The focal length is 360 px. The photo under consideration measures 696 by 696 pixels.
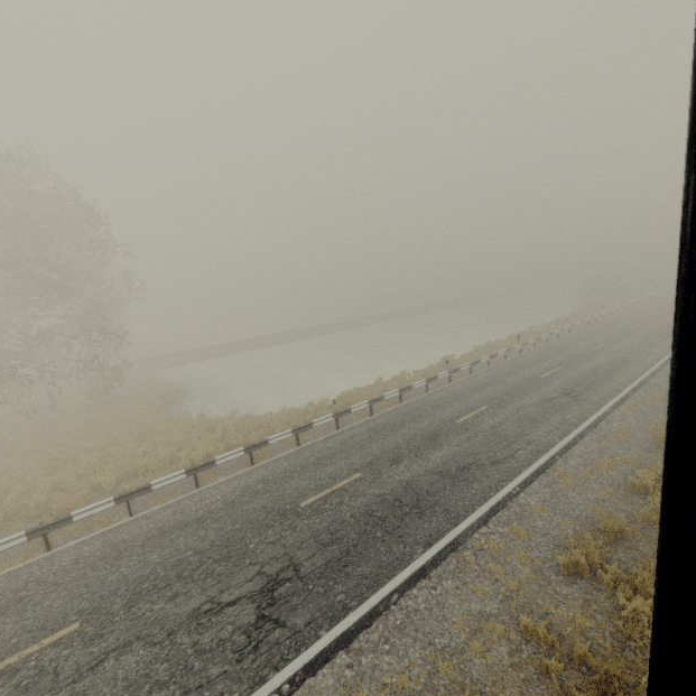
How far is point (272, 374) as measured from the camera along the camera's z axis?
30.4 meters

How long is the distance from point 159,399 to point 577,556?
24942 millimetres

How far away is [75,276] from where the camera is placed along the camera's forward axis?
20.5 metres

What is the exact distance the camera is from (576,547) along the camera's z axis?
7.94 m

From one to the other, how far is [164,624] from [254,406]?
607 inches

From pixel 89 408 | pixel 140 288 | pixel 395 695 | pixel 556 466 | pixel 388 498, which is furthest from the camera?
pixel 140 288

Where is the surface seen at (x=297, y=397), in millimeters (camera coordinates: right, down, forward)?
(-3273, 3215, 23091)

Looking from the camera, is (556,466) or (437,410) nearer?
(556,466)

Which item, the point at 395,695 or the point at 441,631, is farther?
the point at 441,631

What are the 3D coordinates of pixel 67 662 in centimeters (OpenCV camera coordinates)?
(-500, 562, 628)

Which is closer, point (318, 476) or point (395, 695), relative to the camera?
point (395, 695)

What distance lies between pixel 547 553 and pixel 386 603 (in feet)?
12.4

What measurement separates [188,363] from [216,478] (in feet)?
99.0

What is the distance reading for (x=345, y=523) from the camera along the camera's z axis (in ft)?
30.1

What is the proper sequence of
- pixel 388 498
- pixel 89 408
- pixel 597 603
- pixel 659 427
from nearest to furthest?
pixel 597 603 < pixel 388 498 < pixel 659 427 < pixel 89 408

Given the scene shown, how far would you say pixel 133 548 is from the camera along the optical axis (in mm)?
9178

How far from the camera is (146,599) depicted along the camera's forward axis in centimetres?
748

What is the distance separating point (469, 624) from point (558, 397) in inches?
484

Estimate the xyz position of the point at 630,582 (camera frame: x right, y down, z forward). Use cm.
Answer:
(523, 435, 667)

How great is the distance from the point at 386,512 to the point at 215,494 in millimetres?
5582
